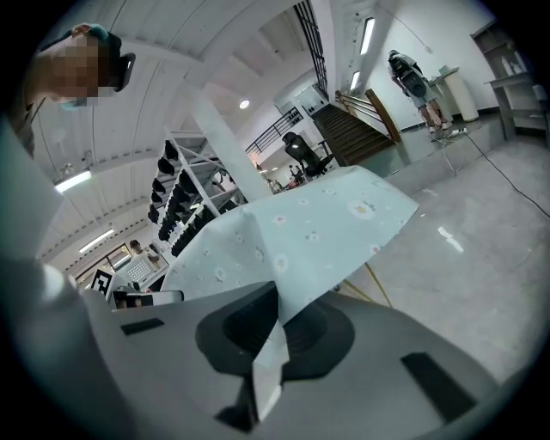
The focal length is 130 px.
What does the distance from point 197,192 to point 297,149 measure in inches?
65.77

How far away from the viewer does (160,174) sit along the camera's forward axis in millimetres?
1386

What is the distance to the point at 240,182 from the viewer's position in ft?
4.892

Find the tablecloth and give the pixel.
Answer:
(301,237)

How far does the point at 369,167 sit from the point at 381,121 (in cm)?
176.4

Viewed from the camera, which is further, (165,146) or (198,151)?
(198,151)

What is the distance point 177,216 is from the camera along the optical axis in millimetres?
1529

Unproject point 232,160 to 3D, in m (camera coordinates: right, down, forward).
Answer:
(-0.543, -0.696, 1.425)

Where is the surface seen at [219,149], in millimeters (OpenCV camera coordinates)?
(-707, -841, 1386)

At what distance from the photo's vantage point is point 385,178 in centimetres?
103.7

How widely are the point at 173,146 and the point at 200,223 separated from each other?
849mm

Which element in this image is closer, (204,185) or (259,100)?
(204,185)

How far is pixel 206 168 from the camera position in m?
1.464

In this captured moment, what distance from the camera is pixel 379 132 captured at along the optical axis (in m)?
2.357

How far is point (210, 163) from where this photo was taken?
1.399 metres

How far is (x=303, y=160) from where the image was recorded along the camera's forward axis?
6.931 ft

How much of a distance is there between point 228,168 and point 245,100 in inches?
244.89

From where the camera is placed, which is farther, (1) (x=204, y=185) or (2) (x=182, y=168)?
(1) (x=204, y=185)
